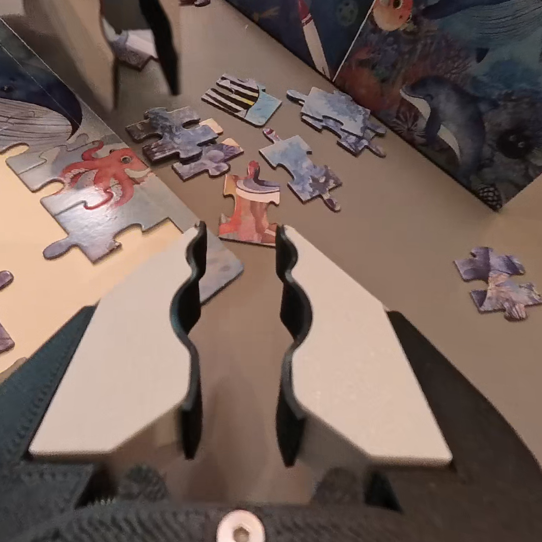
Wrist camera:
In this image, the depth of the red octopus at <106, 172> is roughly 21 cm.
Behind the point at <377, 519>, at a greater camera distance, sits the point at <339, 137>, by 22 cm.
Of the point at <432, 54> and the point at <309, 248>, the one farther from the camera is the point at <432, 54>.
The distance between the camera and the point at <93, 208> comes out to 20 cm.
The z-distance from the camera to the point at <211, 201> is 23 cm.
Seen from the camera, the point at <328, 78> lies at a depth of 31 cm.
